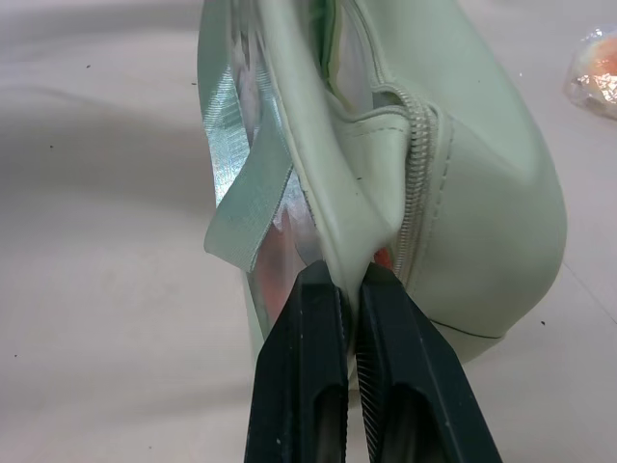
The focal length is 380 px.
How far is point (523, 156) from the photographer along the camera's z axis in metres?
0.100

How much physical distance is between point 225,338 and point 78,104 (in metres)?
0.226

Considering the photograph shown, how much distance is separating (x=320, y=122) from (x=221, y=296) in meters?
0.154

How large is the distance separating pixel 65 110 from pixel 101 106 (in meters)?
0.027

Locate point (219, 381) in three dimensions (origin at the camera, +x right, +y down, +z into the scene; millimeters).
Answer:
(-43, 76, 191)

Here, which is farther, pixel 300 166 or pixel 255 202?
pixel 255 202

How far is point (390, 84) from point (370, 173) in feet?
0.091

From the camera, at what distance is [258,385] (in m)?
0.062

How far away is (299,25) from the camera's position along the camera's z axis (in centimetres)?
9.9

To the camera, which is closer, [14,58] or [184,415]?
[184,415]

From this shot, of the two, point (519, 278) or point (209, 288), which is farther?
point (209, 288)

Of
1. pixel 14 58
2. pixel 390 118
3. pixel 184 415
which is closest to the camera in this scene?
pixel 390 118

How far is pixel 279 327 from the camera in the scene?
6.8cm

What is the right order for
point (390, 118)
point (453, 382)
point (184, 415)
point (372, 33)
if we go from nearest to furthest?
point (453, 382) < point (390, 118) < point (372, 33) < point (184, 415)

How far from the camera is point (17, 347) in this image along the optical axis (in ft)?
0.629

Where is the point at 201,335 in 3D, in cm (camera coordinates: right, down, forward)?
(-5.5, 5.6, 20.3)

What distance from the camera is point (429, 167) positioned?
88 millimetres

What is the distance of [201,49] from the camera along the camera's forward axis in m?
0.186

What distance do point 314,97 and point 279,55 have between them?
1.5cm

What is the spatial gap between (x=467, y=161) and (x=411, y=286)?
0.038 meters

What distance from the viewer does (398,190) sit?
0.086 metres

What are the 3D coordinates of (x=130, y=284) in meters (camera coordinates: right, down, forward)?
(-0.099, 0.030, 0.216)

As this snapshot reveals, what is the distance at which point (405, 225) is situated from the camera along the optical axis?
9.5 centimetres
